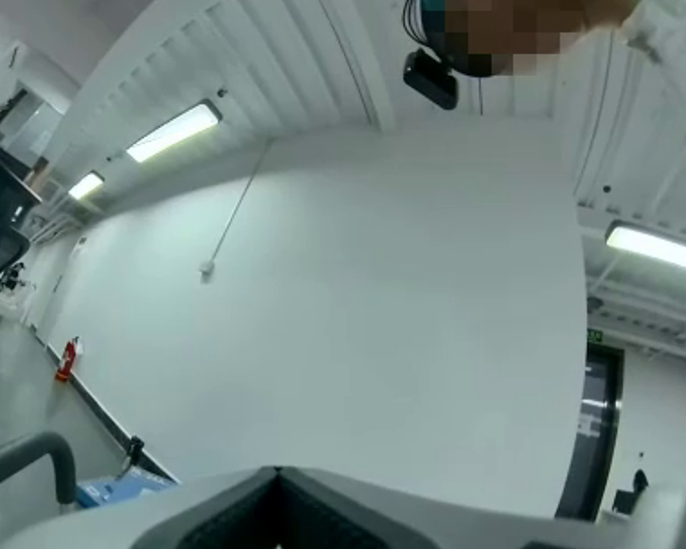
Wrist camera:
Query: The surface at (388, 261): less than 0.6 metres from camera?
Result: Nope.
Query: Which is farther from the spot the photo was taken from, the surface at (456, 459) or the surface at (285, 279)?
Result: surface at (285, 279)
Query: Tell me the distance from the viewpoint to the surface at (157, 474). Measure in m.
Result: 0.93
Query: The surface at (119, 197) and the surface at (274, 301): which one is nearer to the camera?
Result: surface at (274, 301)
